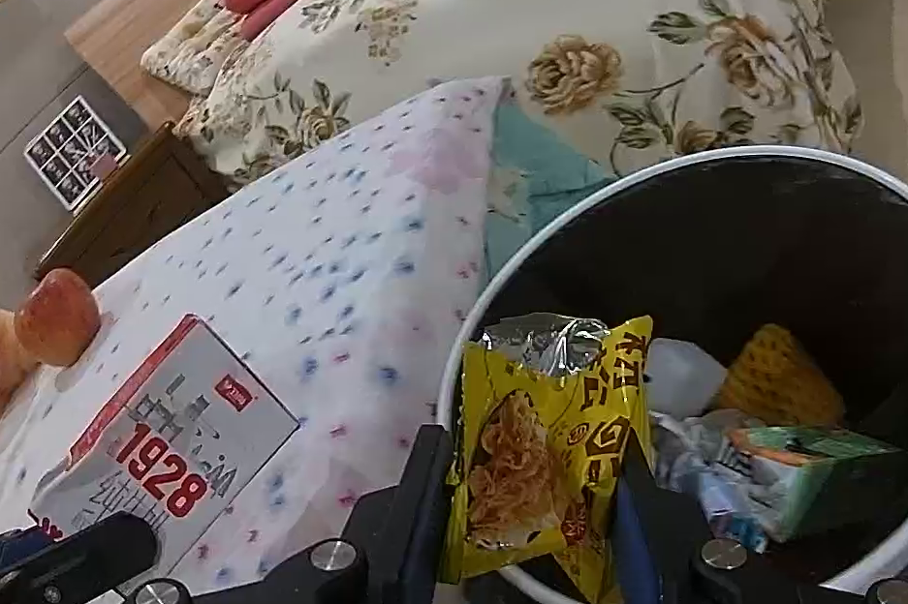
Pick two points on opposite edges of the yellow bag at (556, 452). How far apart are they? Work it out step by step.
Physical size ≈ 2.9 cm
Opposite edges: (458, 441), (621, 460)
Apparent size = √((621 - 458)² + (460 - 441)²) = 164 px
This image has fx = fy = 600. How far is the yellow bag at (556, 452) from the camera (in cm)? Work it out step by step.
Depth = focal length × physical size / apparent size = 600 × 2.9 / 164 = 10.6 cm
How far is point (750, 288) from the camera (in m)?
0.288
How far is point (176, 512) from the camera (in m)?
0.146
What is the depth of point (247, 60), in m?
1.242
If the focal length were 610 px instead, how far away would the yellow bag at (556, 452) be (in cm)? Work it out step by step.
Depth = focal length × physical size / apparent size = 610 × 2.9 / 164 = 10.8 cm
